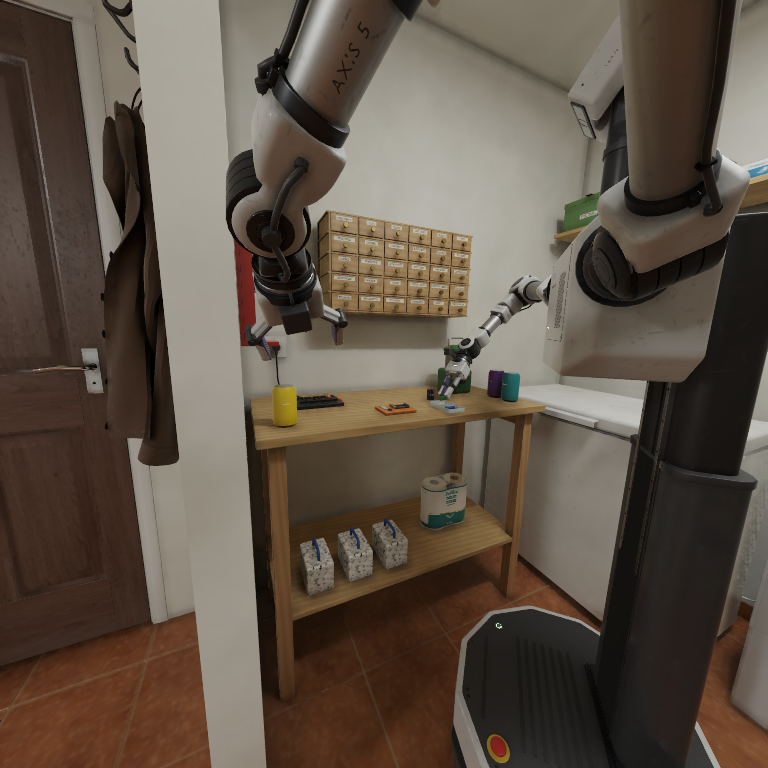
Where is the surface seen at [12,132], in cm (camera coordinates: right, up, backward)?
(-103.7, 70.2, -86.2)

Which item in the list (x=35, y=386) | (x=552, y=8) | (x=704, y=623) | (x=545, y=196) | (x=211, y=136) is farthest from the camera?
(x=545, y=196)

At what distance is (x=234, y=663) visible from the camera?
0.587 metres

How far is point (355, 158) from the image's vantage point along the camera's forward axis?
123.8 centimetres

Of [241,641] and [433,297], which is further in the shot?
[433,297]

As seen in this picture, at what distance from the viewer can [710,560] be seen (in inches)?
20.72

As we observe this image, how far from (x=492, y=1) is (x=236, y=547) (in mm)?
1985

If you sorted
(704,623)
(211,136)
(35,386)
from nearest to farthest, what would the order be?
(211,136) → (704,623) → (35,386)

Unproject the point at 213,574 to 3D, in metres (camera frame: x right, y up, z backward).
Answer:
(-0.300, -0.335, -0.543)

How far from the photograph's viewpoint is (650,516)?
592mm

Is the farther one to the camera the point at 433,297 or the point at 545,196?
the point at 545,196

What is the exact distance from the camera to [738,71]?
4.000 feet

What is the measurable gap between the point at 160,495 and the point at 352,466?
2.468ft

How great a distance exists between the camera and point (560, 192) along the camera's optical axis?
1.719 metres

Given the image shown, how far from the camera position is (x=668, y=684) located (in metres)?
0.580

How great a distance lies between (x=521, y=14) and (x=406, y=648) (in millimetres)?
2491

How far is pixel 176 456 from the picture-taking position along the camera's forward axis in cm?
77.4

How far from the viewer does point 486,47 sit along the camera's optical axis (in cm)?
137.4

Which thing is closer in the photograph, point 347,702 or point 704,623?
point 704,623

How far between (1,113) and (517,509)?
82.33 inches

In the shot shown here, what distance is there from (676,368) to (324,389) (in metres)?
1.123

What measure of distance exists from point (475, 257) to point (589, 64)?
41.01 inches

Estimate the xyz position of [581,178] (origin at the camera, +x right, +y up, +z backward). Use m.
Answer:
(1.130, 1.176, -1.768)
